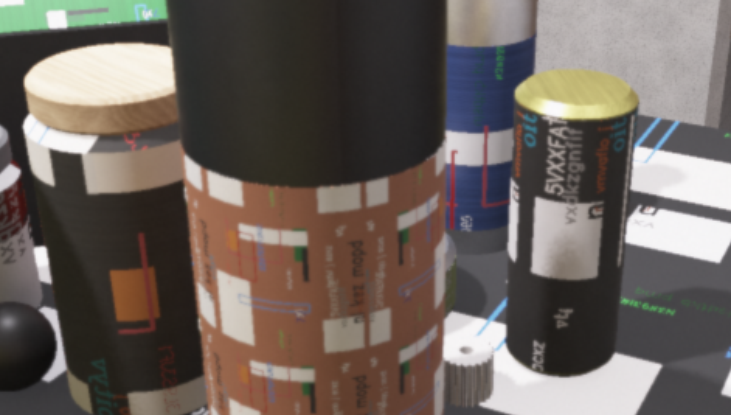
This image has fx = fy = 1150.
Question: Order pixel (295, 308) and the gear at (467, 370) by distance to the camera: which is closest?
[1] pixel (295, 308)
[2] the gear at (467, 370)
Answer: [1] pixel (295, 308)

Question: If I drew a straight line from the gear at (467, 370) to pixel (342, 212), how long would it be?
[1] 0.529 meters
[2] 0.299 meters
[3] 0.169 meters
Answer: [3] 0.169 meters

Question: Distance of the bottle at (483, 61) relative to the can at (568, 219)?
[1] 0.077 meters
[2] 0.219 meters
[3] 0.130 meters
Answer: [3] 0.130 meters

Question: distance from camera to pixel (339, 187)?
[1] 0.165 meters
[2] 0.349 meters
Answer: [2] 0.349 meters

